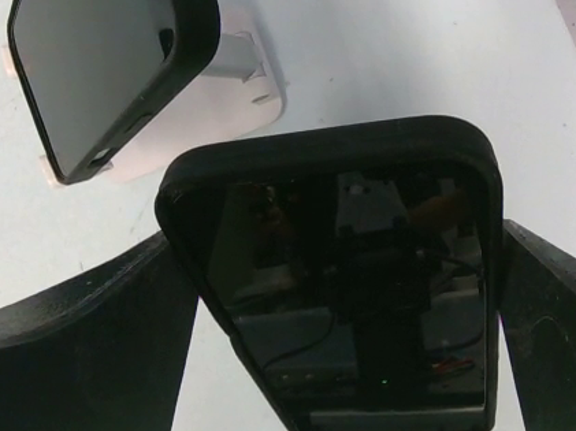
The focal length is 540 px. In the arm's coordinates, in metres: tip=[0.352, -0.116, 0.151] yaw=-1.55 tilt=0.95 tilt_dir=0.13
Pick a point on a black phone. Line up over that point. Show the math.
Black phone: pixel (337, 246)
Going straight down, the gripper lands at: (346, 228)
Offset right in the image: about 0.002 m
Offset up in the image: about -0.002 m
Image right, in the arm's axes = (cos(yaw), sin(yaw)) = (cos(-1.55), sin(-1.55)) = (0.021, -1.000)
Image up, in the arm's axes = (-sin(yaw), cos(yaw)) = (1.000, 0.021)
Move = offset right * image right + offset up * image up = 0.002 * (0.021, -1.000) + (-0.002) * (1.000, 0.021) = (-0.002, -0.002) m
Target = tip + move = (0.352, -0.116) + (-0.002, -0.002) = (0.350, -0.118) m
Length of the move = sqrt((-0.002)^2 + (-0.002)^2) = 0.003 m
Lined up before moving (within 0.02 m)? 0.003 < 0.02, so yes
